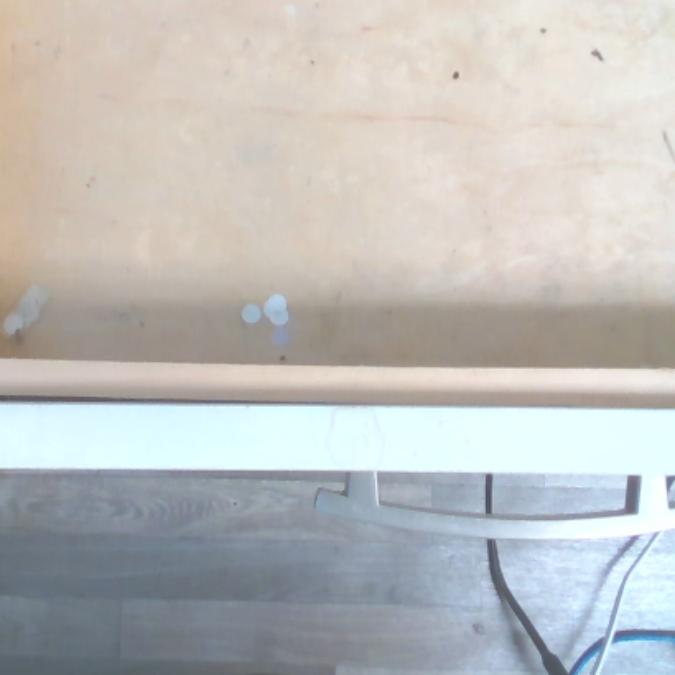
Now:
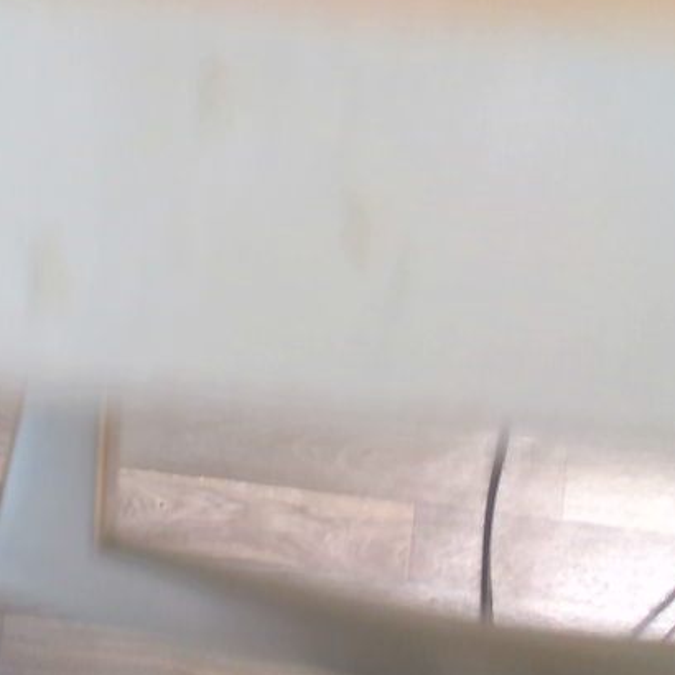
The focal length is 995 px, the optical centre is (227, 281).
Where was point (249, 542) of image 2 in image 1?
[306, 526]
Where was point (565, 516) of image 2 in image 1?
[546, 483]
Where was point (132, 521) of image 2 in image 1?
[214, 517]
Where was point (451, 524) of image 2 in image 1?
[460, 497]
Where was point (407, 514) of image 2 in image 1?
[425, 493]
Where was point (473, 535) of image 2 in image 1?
[477, 504]
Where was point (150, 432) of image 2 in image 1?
hidden
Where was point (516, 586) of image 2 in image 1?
[513, 540]
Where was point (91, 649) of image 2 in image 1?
[191, 620]
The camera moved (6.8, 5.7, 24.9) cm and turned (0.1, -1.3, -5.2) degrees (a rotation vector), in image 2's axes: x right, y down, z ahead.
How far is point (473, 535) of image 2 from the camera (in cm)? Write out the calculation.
In image 1: (477, 504)
Lens distortion: small
Without the rotation = (477, 504) rotated by (-0.1, 1.3, 5.2) degrees = (480, 530)
Disparity in x = 480 − 473 = 7 px, too small to triangulate
Estimated depth ≈ 86.1 cm
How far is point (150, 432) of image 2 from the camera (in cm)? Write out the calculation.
In image 1: hidden, so can't triangulate
Estimated depth ≈ 88.2 cm
